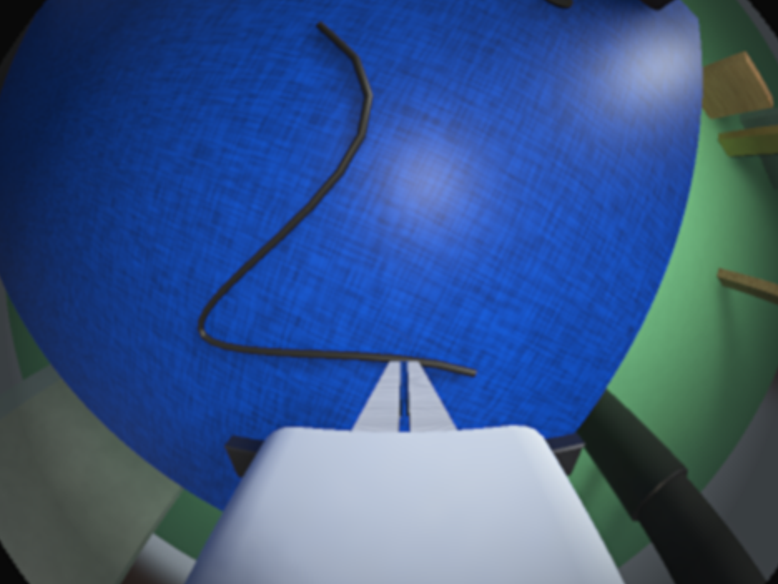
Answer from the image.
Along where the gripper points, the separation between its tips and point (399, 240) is 2.7 cm.
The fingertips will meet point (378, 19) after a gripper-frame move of 1.4 cm left, 18.1 cm up and 2.5 cm forward.
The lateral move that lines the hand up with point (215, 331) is 11.4 cm left.
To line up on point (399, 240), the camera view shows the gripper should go up.
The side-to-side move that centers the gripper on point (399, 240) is 0.2 cm left.
